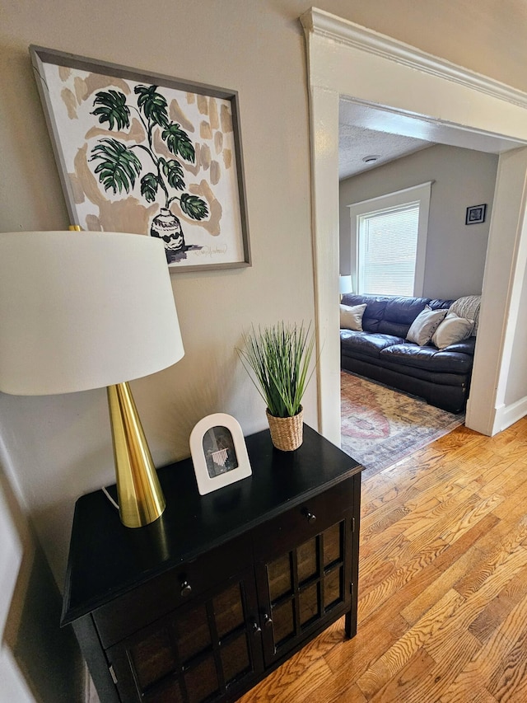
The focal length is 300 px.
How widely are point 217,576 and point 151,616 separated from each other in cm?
17

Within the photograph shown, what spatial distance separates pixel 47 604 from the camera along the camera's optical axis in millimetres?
848

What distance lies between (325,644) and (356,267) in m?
4.41

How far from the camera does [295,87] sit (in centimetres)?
101

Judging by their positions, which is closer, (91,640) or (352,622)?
(91,640)

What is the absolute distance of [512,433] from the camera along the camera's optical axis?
2.28 metres

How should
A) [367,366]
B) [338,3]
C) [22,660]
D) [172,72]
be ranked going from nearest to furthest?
[22,660] < [172,72] < [338,3] < [367,366]

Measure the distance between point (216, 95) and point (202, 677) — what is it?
168 cm

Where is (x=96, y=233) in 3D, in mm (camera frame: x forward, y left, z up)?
(530, 294, 207)

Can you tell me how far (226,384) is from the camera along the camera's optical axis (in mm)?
1110

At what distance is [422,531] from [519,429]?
142cm

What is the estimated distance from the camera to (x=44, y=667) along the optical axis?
734 millimetres

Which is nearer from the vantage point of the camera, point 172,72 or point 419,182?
point 172,72

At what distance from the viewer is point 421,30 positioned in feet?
3.99

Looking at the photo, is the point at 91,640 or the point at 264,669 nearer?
the point at 91,640

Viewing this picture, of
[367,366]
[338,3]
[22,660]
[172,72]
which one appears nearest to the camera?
[22,660]

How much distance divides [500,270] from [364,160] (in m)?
2.51

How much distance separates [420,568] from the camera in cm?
138

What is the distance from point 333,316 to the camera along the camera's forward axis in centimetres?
124

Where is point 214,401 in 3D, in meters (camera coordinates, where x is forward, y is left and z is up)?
(1.10, 0.18, -0.18)

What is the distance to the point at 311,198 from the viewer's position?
110cm

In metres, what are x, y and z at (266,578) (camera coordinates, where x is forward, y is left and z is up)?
(0.88, -0.01, -0.66)

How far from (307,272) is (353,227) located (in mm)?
3886
